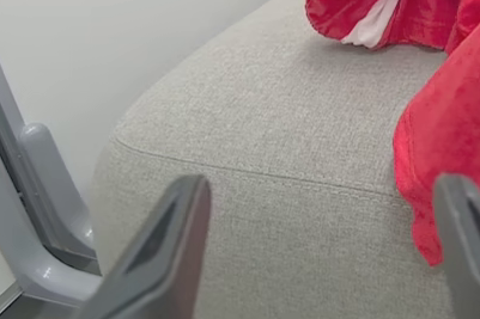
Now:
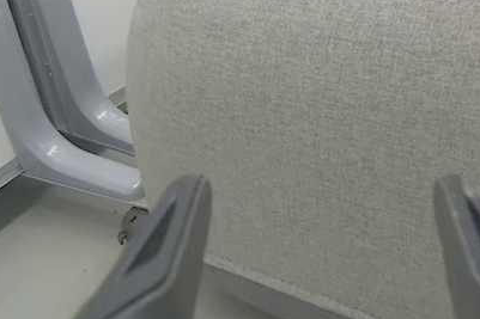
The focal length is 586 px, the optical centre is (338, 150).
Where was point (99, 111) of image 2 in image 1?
[86, 230]
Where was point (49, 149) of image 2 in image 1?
[44, 272]
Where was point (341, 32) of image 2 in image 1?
[239, 212]
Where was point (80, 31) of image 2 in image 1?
[64, 163]
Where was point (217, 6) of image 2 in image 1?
[149, 189]
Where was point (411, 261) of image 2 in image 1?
out of view
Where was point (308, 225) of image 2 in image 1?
out of view
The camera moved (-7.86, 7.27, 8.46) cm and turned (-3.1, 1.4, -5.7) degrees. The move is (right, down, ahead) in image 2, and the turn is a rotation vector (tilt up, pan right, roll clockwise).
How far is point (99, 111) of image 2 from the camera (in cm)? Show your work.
Match in image 1: (86, 230)
Lens distortion: small
With the camera's turn undone = (86, 230) rotated by (3.1, -1.4, 5.7) degrees = (65, 172)
Disparity in y = 172 - 111 = 61 px
Pixels from centre = 172 - 150 = 22 px
Depth = (focal length · move down - pixels from centre · move ahead) / disparity = (586 · 7.27 - 22 · 8.46) / 61 = (4260.22 - 186.12) / 61 = 4074.1 / 61 = 66.8 cm
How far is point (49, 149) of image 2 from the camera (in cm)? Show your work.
Match in image 1: (44, 272)
Lens distortion: small
With the camera's turn undone = (44, 272) rotated by (3.1, -1.4, 5.7) degrees = (19, 210)
Disparity in y = 210 - 149 = 61 px
Pixels from centre = 210 - 150 = 60 px
Depth = (focal length · move down - pixels from centre · move ahead) / disparity = (586 · 7.27 - 60 · 8.46) / 61 = (4260.22 - 507.6) / 61 = 3752.62 / 61 = 61.5 cm
